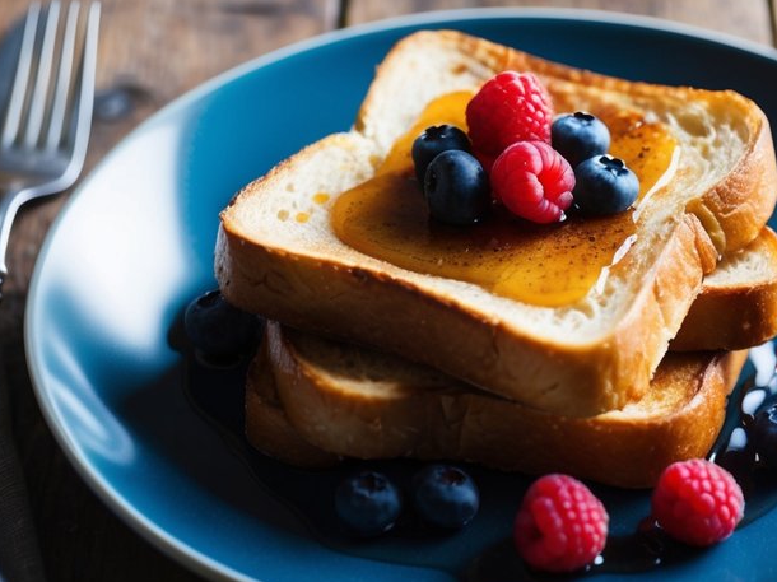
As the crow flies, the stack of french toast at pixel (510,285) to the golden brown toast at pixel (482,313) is 2 centimeters.
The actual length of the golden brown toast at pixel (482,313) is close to 14 centimeters.
